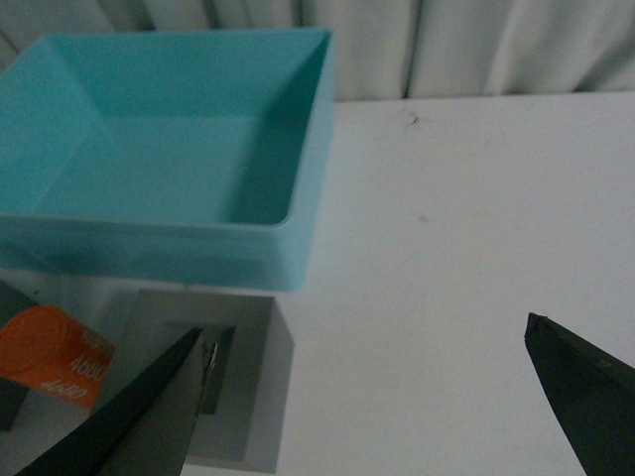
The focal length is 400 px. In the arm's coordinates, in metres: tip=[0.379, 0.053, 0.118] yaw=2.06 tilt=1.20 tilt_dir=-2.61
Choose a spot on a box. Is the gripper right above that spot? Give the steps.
Box: pixel (164, 154)
Going straight down, the gripper lands at: (358, 469)
Error right in the image ≈ -0.200 m
Error up in the image ≈ 0.306 m
Image right, in the arm's axes = (cos(yaw), sin(yaw)) = (cos(2.06), sin(2.06)) = (-0.470, 0.883)
Image up, in the arm's axes = (-sin(yaw), cos(yaw)) = (-0.883, -0.470)
Move = error right * image right + error up * image up = -0.200 * (-0.470, 0.883) + 0.306 * (-0.883, -0.470) = (-0.176, -0.320) m
Target = tip + move = (0.379, 0.053) + (-0.176, -0.320) = (0.203, -0.267) m
Length of the move = sqrt((-0.176)^2 + (-0.320)^2) = 0.365 m
Lined up (within 0.02 m)? 0.365 >= 0.02, so no
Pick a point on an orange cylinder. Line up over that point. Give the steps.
Orange cylinder: pixel (52, 354)
Going straight down, the gripper lands at: (358, 469)
Error right in the image ≈ -0.178 m
Error up in the image ≈ 0.047 m
Image right, in the arm's axes = (cos(yaw), sin(yaw)) = (cos(2.06), sin(2.06)) = (-0.470, 0.883)
Image up, in the arm's axes = (-sin(yaw), cos(yaw)) = (-0.883, -0.470)
Move = error right * image right + error up * image up = -0.178 * (-0.470, 0.883) + 0.047 * (-0.883, -0.470) = (0.042, -0.179) m
Target = tip + move = (0.379, 0.053) + (0.042, -0.179) = (0.421, -0.126) m
Length of the move = sqrt(0.042^2 + (-0.179)^2) = 0.184 m
Lined up already (within 0.02 m)? 0.184 >= 0.02, so no
